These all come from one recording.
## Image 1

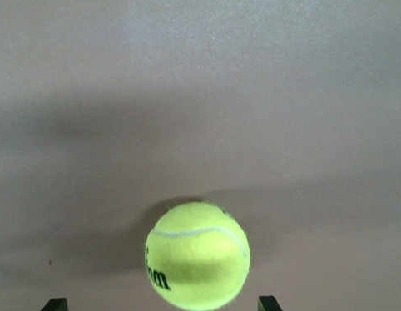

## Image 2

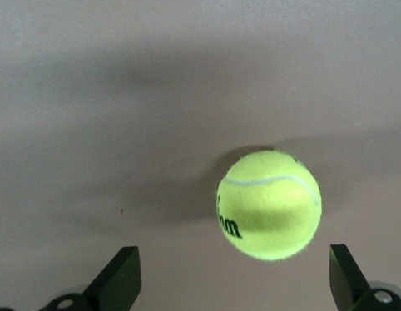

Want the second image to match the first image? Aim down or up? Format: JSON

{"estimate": "up"}

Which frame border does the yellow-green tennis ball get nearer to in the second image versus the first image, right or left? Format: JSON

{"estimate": "right"}

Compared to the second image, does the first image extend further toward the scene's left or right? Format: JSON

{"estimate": "right"}

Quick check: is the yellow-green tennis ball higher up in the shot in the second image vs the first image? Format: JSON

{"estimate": "yes"}

